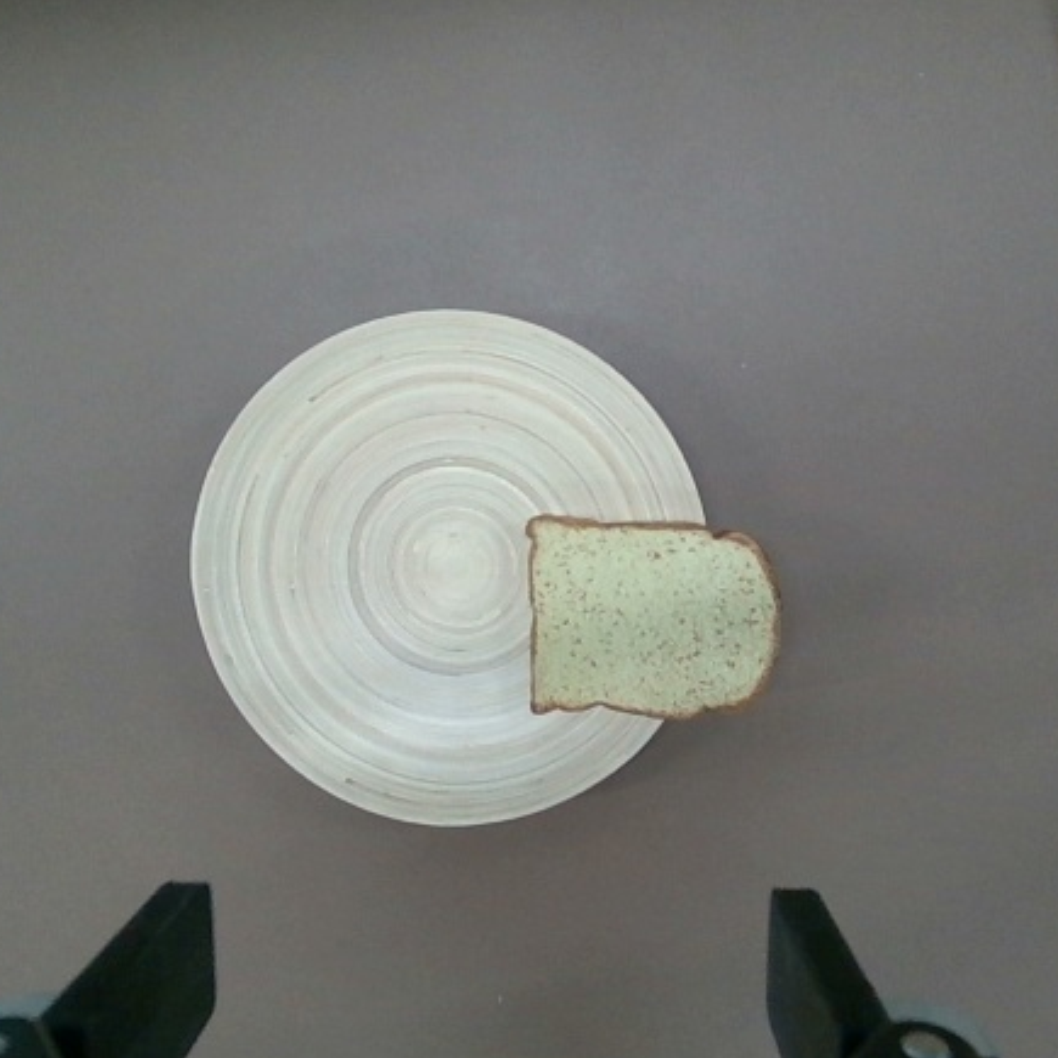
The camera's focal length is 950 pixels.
- width of the bread at [653, 614]: 13.9 centimeters
- the plate camera depth: 56.3 centimeters
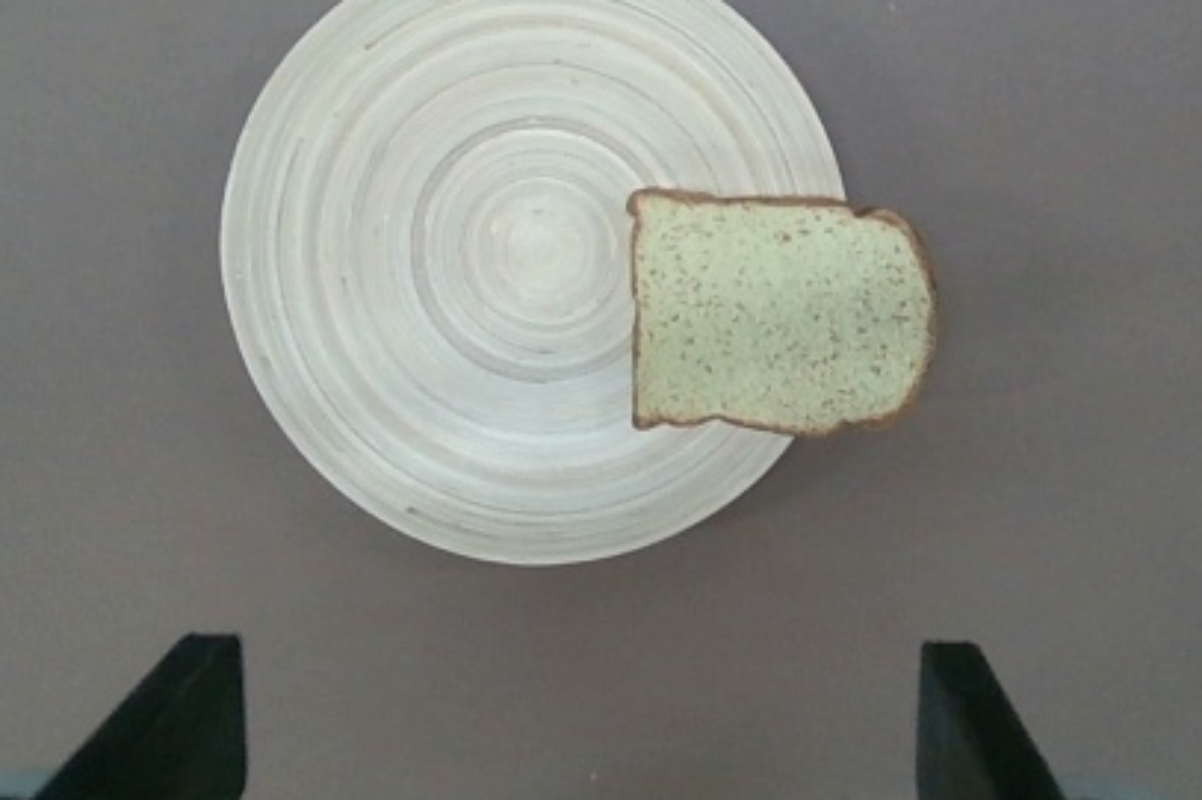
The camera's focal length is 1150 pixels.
- the bread camera depth: 52.6 centimeters
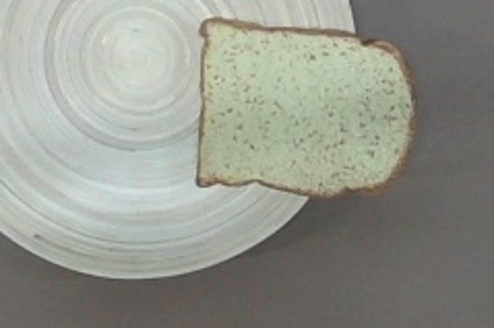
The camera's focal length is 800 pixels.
- the bread at [309, 108] camera depth: 52.3 centimeters
